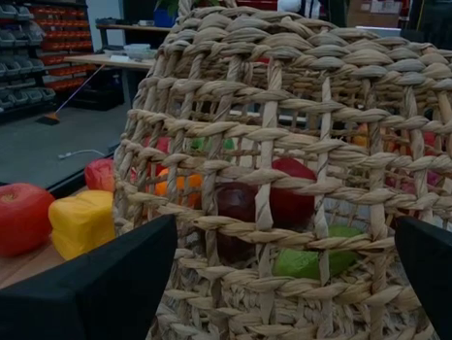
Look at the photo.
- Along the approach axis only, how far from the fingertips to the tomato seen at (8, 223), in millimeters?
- 185 millimeters.
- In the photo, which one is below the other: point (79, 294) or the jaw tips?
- Point (79, 294).
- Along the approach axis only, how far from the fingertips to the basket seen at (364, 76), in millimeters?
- 50 millimeters.
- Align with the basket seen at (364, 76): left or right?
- Right.
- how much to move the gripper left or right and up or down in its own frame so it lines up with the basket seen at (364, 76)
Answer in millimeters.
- 34 millimeters right and 50 millimeters up.
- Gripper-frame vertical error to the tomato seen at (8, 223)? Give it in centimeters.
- 9.7 centimeters down.
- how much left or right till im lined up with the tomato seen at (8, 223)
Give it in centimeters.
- 27.3 centimeters left.
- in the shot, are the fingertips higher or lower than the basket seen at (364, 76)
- Lower.
